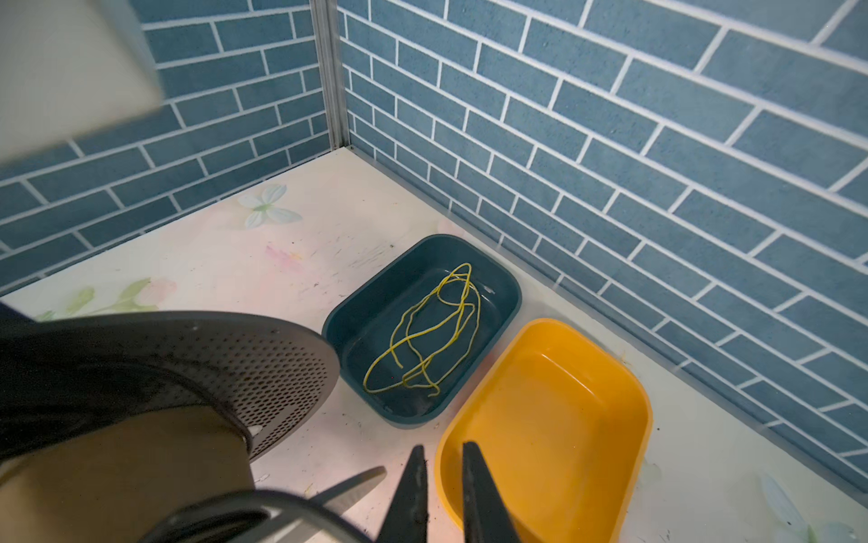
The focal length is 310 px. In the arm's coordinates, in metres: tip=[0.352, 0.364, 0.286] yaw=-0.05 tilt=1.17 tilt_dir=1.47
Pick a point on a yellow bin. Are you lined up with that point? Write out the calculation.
Yellow bin: at (556, 413)
Where the gripper would land, going straight down: (403, 528)
Gap right in the image ~ 0.183 m
Gap up in the image ~ 0.109 m
Image right, in the arm's axes = (cos(yaw), sin(yaw)) = (cos(-0.05), sin(-0.05)) = (0.999, -0.050)
Image up, in the arm's axes = (-sin(yaw), cos(yaw)) = (0.050, 0.999)
Move = gap right * image right + gap up * image up = 0.183 * (0.999, -0.050) + 0.109 * (0.050, 0.999) = (0.188, 0.100) m
Goal = tip + move = (0.352, 0.364) + (0.188, 0.100) = (0.540, 0.464) m
Distance to move = sqrt(0.188**2 + 0.100**2) = 0.213 m
Lined up (within 0.02 m)? 0.213 >= 0.02, so no
